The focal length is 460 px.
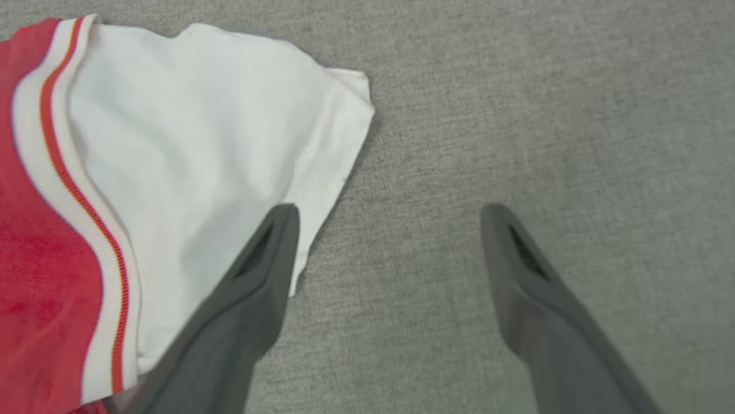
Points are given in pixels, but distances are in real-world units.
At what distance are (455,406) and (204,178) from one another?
0.114 meters

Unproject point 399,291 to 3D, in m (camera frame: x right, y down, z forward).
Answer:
(0.011, 0.029, 0.161)

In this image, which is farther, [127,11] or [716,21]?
[127,11]

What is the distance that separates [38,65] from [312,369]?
0.485 feet

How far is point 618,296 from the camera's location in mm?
149

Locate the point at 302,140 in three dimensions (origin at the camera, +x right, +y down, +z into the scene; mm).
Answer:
(-23, -23, 159)

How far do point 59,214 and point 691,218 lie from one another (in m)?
0.210

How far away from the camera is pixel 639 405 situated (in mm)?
64

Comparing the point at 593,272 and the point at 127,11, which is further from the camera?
the point at 127,11

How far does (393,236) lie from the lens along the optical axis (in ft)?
0.533

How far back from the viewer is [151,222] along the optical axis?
0.514 ft

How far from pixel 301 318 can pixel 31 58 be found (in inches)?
5.51

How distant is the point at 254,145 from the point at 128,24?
87 mm

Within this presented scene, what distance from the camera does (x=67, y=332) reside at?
16.0cm

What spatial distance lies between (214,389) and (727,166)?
0.166 metres

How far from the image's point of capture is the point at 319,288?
0.166 m

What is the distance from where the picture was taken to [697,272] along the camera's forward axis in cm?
14.5

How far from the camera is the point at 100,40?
6.89 inches

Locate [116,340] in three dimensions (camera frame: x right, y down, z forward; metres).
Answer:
(-0.086, 0.046, 0.159)

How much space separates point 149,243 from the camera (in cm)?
15.8

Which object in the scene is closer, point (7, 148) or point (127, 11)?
point (7, 148)
